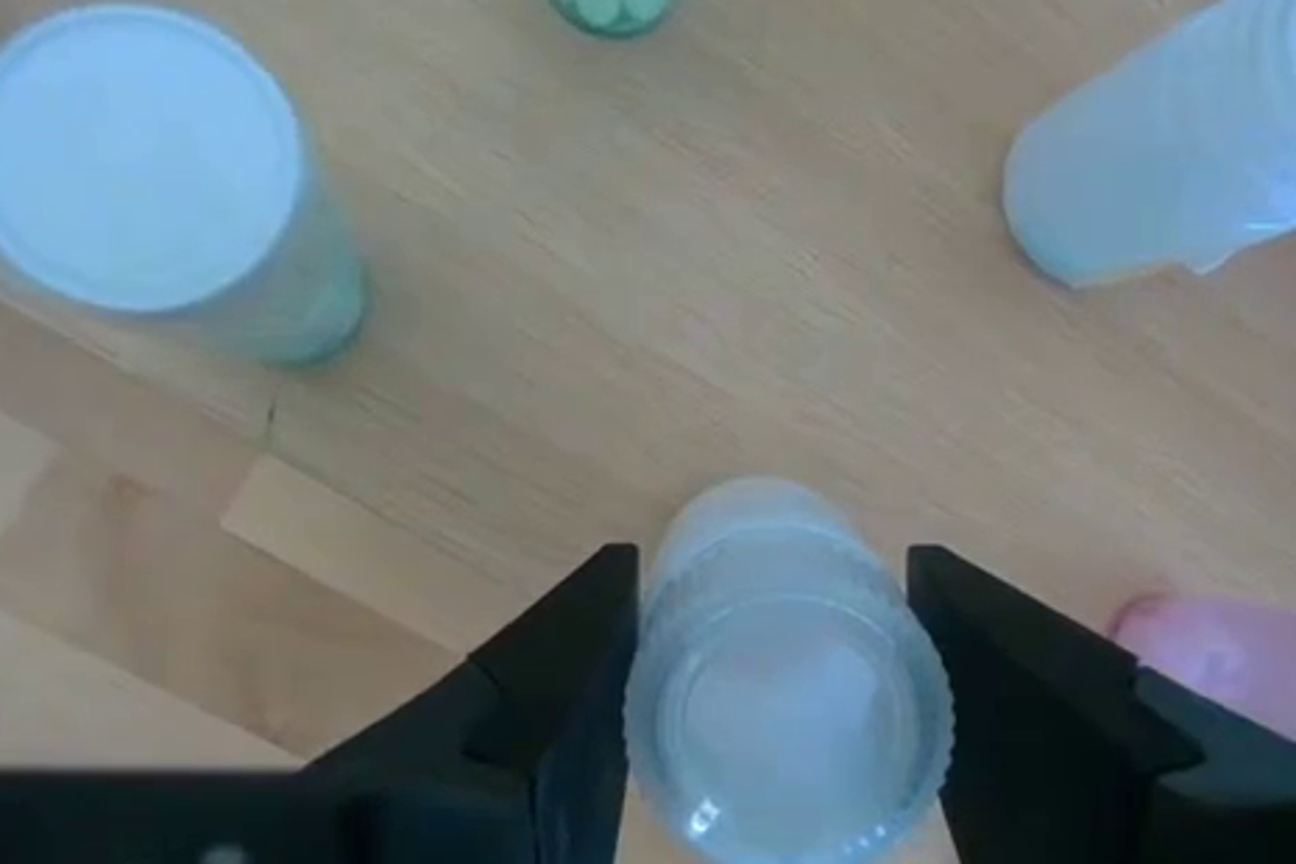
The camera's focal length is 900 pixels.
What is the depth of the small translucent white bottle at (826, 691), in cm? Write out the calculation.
Physical span: about 3.0 cm
Edges: (637, 656), (952, 715)
Span in the image = sqrt((952 - 637)^2 + (715 - 656)^2) = 320 px
Distance from the camera = focal length * physical span / span in the image = 900 * 3.0 / 320 = 8.4 cm
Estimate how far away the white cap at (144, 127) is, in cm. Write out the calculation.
Physical span: about 2.6 cm
Edges: (62, 292), (198, 20)
Span in the image = sqrt((198 - 62)^2 + (292 - 20)^2) = 304 px
Distance from the camera = focal length * physical span / span in the image = 900 * 2.6 / 304 = 7.7 cm
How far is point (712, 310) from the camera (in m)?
0.147
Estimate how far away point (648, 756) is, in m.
0.085
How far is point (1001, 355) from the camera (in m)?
0.157
